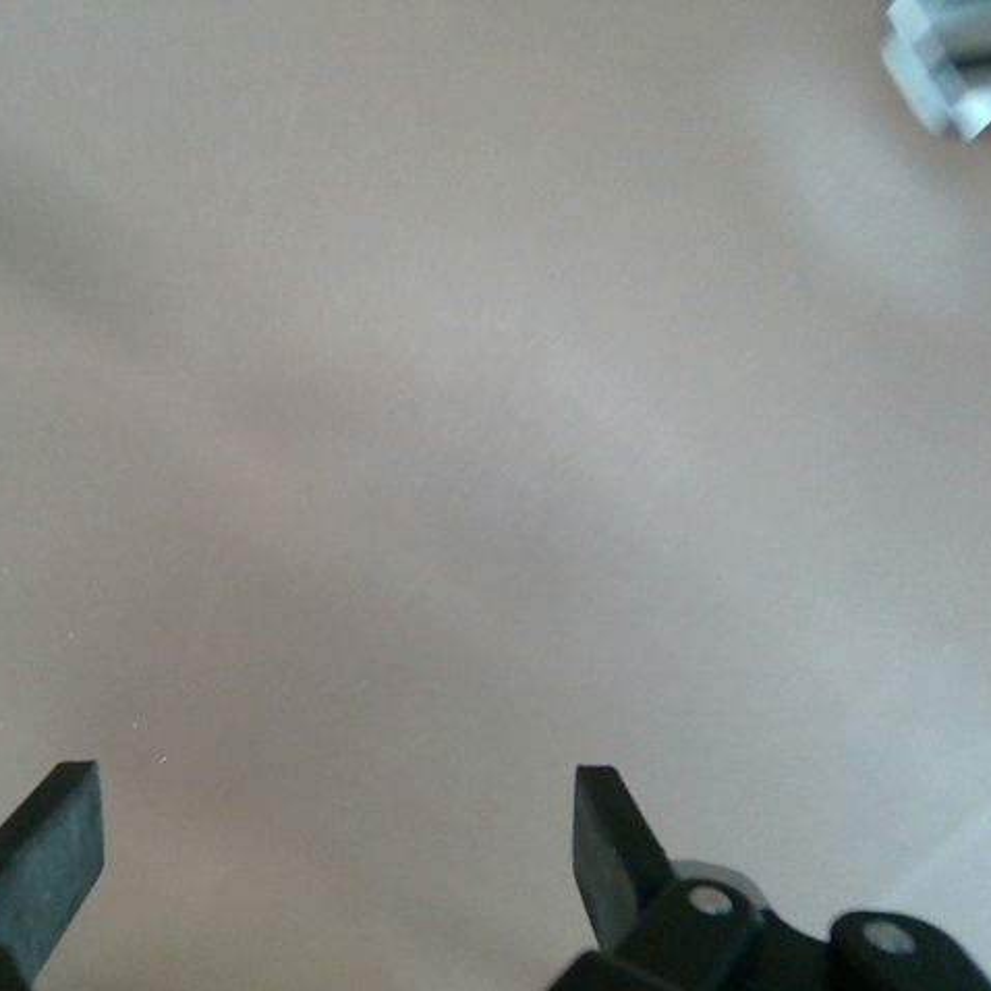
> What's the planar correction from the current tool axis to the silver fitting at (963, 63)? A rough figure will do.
right by 26 cm; up by 24 cm
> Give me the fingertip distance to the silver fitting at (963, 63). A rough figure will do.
41 cm
